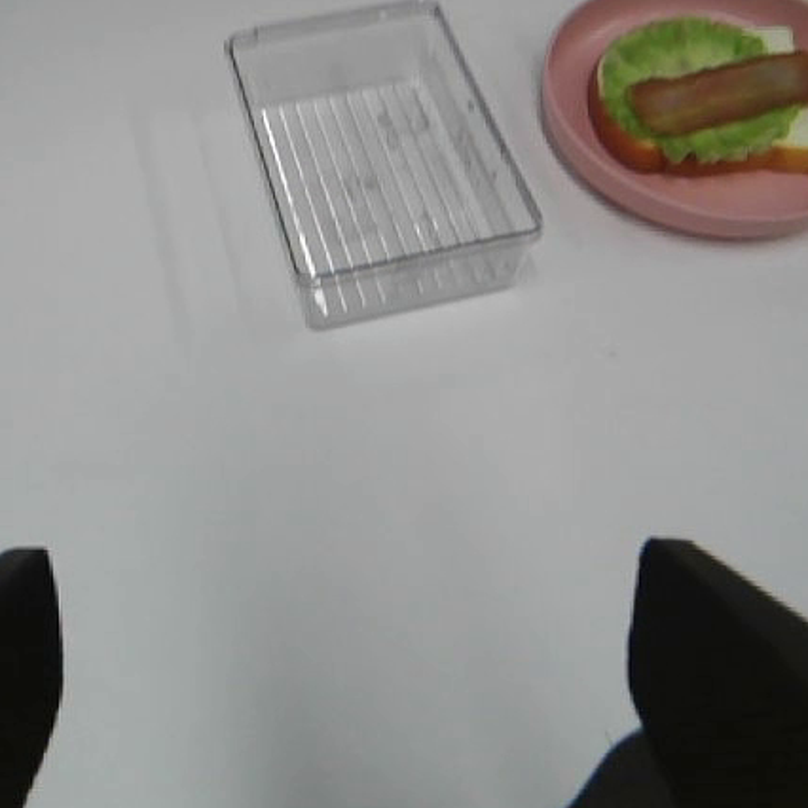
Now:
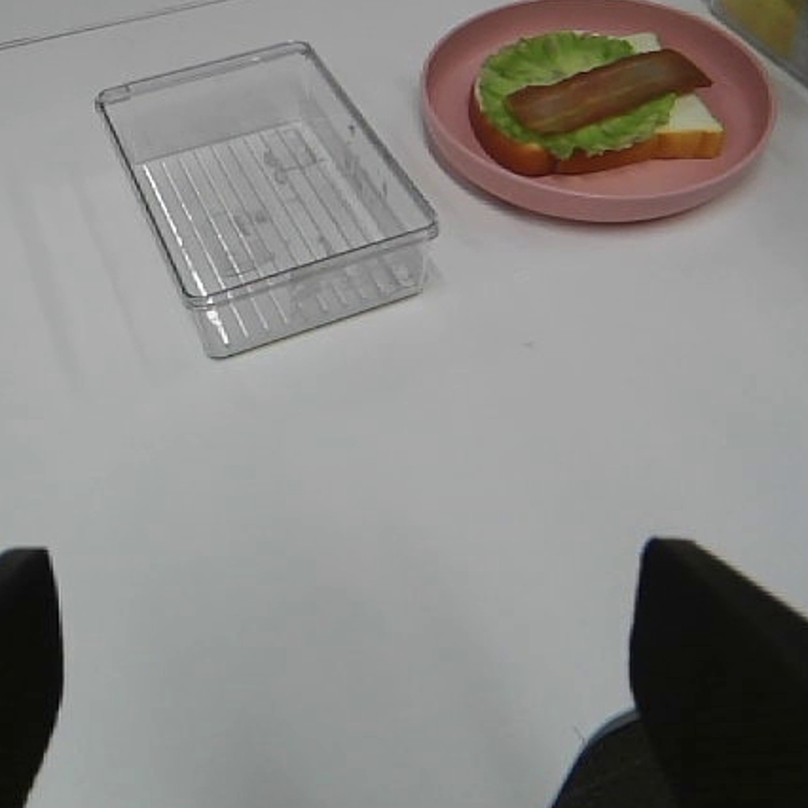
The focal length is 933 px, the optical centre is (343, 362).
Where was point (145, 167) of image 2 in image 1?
[263, 115]
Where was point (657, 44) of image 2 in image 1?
[791, 43]
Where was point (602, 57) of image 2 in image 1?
[731, 53]
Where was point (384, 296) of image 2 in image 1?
[480, 286]
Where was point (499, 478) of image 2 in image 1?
[565, 485]
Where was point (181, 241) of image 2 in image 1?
[291, 199]
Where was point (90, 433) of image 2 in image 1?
[194, 385]
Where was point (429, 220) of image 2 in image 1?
[534, 223]
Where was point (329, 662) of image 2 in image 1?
[390, 635]
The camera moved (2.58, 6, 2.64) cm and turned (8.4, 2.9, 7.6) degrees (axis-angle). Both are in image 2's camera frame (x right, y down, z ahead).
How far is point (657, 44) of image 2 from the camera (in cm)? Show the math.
In image 1: (791, 43)
Lens distortion: small
Corrected for the turn = (791, 43) rotated by (-8.4, -2.9, -7.6) degrees = (683, 145)
Parallax in y = 145 - 44 = 101 px
Pixels from centre = 145 - 362 = -217 px
Depth = (focal length × move down - pixels from centre × move ahead) / parallax = (933 × 6 - (-217) × 2.64) / 101 = (5598 - (-572.88)) / 101 = 6170.88 / 101 = 61.1 cm
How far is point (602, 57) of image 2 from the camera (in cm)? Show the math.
In image 1: (731, 53)
Lens distortion: small
Corrected for the turn = (731, 53) rotated by (-8.4, -2.9, -7.6) degrees = (630, 160)
Parallax in y = 160 - 57 = 103 px
Pixels from centre = 160 - 362 = -202 px
Depth = (focal length × move down - pixels from centre × move ahead) / parallax = (933 × 6 - (-202) × 2.64) / 103 = (5598 - (-533.28)) / 103 = 6131.28 / 103 = 59.5 cm
